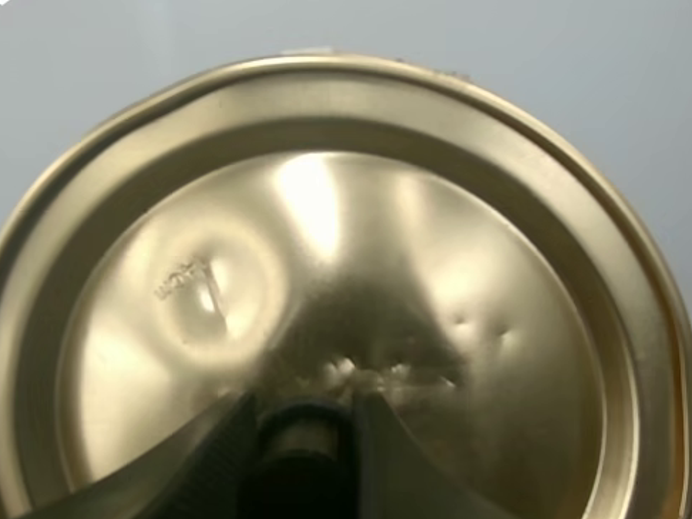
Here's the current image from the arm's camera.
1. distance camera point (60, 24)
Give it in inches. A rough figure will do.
14 inches.
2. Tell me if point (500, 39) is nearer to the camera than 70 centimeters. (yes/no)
Yes.
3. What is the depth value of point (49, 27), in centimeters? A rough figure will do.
37 centimeters.
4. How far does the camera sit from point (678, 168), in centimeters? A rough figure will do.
37 centimeters.
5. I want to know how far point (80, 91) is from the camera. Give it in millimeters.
369 millimeters.
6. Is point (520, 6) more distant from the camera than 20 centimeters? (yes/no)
Yes.
